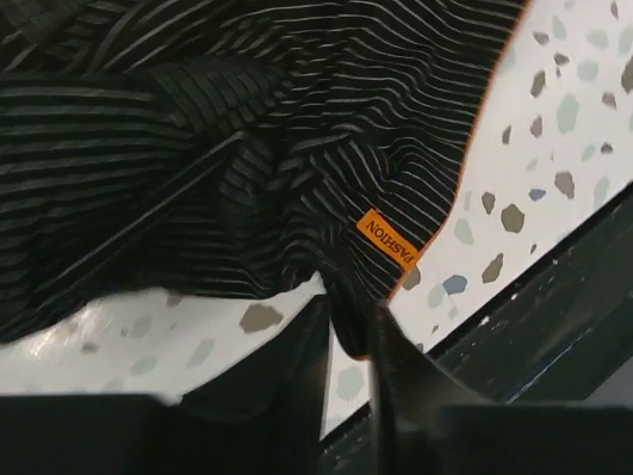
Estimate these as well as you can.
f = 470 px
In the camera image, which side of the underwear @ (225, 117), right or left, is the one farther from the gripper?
left
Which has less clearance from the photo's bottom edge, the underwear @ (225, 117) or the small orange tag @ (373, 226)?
the small orange tag
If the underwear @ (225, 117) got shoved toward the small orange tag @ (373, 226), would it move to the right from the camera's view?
yes
